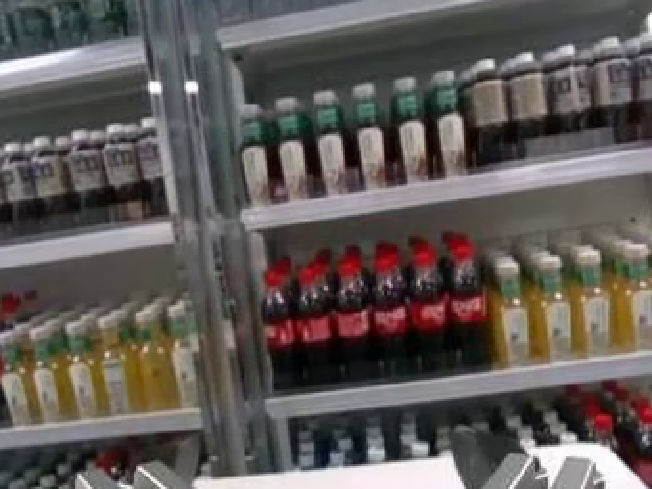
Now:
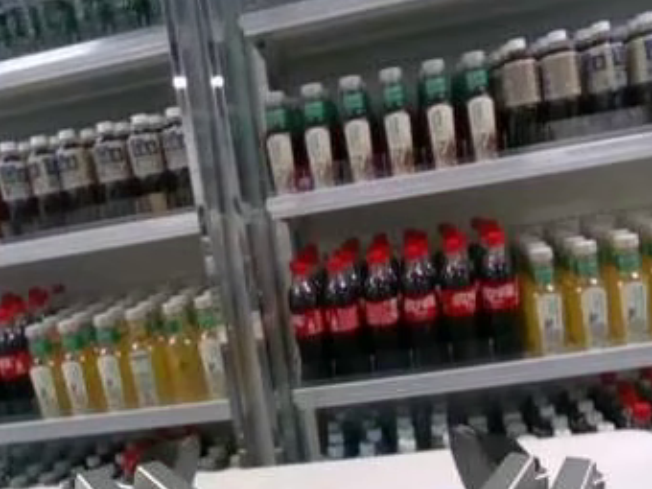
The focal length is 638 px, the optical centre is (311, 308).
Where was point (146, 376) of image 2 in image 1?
[118, 384]
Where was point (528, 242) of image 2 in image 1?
[495, 257]
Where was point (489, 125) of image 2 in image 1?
[459, 143]
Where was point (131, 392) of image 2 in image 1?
[103, 400]
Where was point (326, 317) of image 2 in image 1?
[298, 327]
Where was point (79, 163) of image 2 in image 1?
[54, 171]
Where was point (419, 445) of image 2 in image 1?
[388, 455]
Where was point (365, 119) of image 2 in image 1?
[338, 134]
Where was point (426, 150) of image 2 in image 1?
[398, 165]
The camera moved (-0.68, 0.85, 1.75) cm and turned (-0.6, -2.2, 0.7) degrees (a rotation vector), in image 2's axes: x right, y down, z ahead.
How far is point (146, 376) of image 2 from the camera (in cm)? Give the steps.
Same point in image 1: (118, 384)
Lens distortion: small
With the camera's turn undone = (118, 384) rotated by (0.6, 2.2, -0.7) degrees = (146, 379)
Disparity in y = 379 - 376 = 3 px, too small to triangulate
Depth ≈ 124.1 cm
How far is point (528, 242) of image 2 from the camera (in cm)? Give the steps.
Same point in image 1: (495, 257)
Lens distortion: small
With the camera's turn undone = (495, 257) rotated by (0.6, 2.2, -0.7) degrees = (521, 247)
Disparity in x = 521 - 528 = -7 px, too small to triangulate
Depth ≈ 118.9 cm
